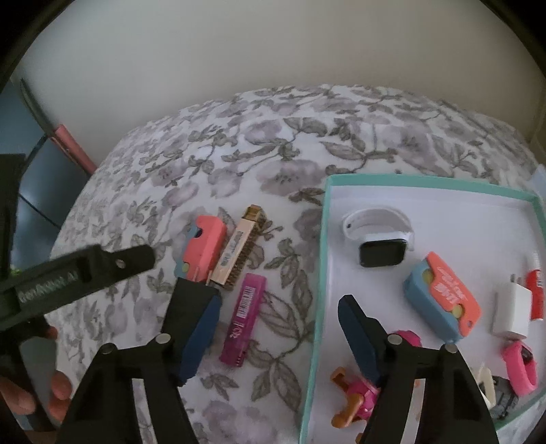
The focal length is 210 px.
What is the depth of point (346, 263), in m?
0.165
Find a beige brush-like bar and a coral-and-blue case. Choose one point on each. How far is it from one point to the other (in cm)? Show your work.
Beige brush-like bar: pixel (239, 252), depth ≈ 18.0 cm
Coral-and-blue case: pixel (203, 250), depth ≈ 18.8 cm
Gap across the image ≈ 3.6 cm
Depth gap = 18.8 - 18.0 = 0.8 cm
Distance = √(gap across the image² + depth gap²) = √(3.6² + 0.8²) = 3.7 cm
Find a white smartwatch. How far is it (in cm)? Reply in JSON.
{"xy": [379, 238], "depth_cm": 13.4}
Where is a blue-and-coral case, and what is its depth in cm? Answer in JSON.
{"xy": [444, 301], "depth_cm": 10.9}
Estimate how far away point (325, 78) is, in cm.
34.6
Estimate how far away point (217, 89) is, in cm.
43.7
